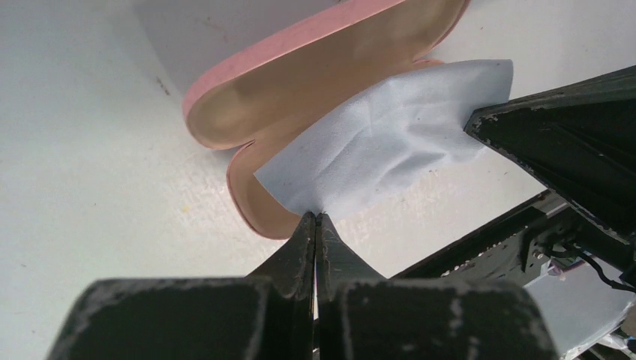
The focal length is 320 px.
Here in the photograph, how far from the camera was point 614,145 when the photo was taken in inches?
4.98

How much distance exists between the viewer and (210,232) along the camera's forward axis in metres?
0.214

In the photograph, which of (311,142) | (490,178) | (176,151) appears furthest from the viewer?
(490,178)

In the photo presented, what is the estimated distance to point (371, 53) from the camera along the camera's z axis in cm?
19.3

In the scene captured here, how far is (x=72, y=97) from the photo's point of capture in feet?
0.494

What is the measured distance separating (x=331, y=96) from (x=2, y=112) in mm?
161

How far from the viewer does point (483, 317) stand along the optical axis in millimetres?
31

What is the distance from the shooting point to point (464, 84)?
0.154 m

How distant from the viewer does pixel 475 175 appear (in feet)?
0.966

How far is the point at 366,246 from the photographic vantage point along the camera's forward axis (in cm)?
28.1

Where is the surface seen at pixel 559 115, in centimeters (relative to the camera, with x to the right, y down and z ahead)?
(10.2, -2.8, 13.5)

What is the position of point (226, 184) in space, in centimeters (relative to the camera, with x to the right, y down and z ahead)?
(-5.8, 0.2, 20.2)

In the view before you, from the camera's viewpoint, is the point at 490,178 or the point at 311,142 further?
the point at 490,178

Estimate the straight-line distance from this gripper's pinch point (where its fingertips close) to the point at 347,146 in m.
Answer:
0.037

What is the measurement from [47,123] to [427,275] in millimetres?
334

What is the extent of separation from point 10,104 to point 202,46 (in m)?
0.088

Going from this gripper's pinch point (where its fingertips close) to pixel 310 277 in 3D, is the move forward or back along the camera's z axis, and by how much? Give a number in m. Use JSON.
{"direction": "back", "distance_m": 0.072}

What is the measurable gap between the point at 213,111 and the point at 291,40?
0.050 metres

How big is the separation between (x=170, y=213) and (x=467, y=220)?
0.271 m

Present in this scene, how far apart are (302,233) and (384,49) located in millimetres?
135

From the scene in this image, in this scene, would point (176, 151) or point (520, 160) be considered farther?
point (176, 151)

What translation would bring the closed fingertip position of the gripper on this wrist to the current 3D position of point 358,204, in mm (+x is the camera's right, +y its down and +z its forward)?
(21, -6, 13)

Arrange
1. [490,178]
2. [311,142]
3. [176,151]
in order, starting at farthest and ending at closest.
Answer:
[490,178] → [176,151] → [311,142]

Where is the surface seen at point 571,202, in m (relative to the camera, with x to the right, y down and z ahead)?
(0.111, 0.009, 0.140)

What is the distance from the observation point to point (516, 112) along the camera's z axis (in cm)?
14.7

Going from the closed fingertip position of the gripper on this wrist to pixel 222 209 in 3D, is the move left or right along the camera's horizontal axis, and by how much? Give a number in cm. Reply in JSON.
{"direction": "left", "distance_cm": 6.2}

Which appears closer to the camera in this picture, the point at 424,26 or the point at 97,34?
the point at 97,34
